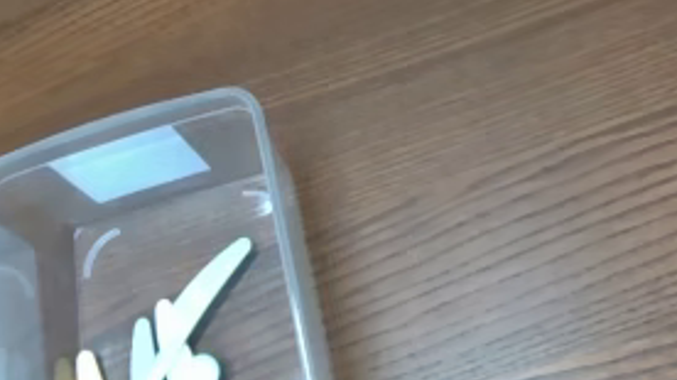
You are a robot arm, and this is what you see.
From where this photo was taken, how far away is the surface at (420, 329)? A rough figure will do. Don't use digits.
forty-seven centimetres

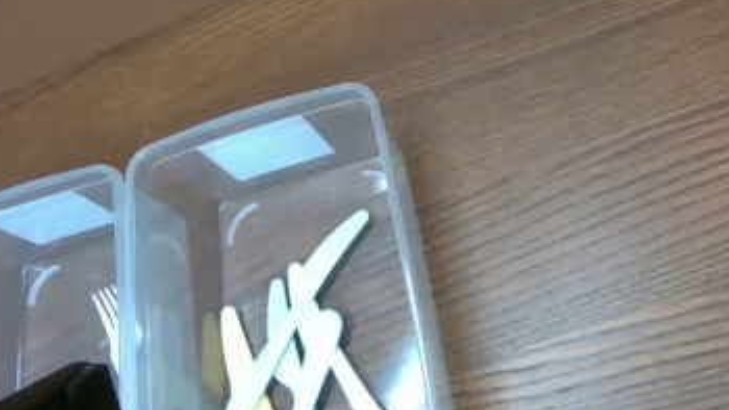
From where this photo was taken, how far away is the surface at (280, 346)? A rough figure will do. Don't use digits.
fifty centimetres

